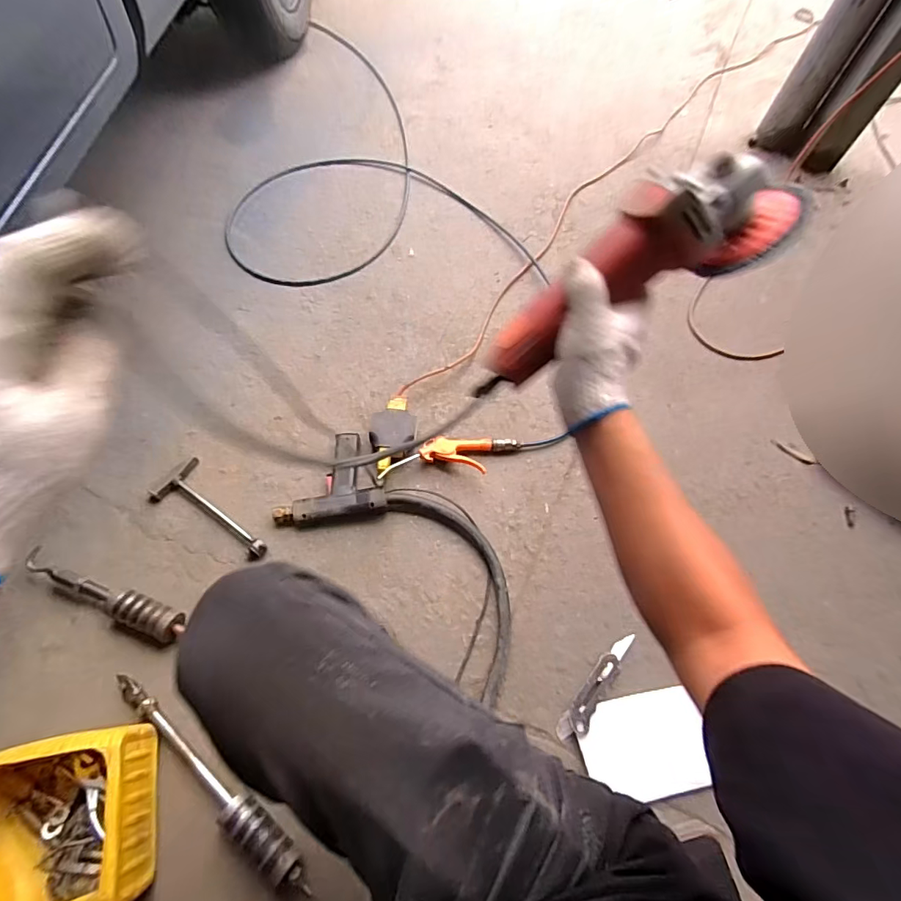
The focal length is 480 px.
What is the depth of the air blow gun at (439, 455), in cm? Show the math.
Edges: (381, 459), (518, 451)
Actual span across the view: about 25.9 cm
Apparent span = sqrt((518 - 381)^2 + (459 - 451)^2) = 137 px
Distance from the camera = focal length * actual span / apparent span = 480 * 25.9 / 137 = 90.7 cm
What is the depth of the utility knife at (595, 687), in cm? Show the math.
Edges: (618, 639), (565, 740)
Actual span across the view: about 18.1 cm
Apparent span = sqrt((618 - 565)^2 + (740 - 639)^2) = 114 px
Distance from the camera = focal length * actual span / apparent span = 480 * 18.1 / 114 = 76.2 cm
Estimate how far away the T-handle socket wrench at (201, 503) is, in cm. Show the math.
Edges: (179, 466), (255, 561)
Actual span across the view: about 21.6 cm
Apparent span = sqrt((255 - 179)^2 + (561 - 466)^2) = 122 px
Distance from the camera = focal length * actual span / apparent span = 480 * 21.6 / 122 = 85.0 cm
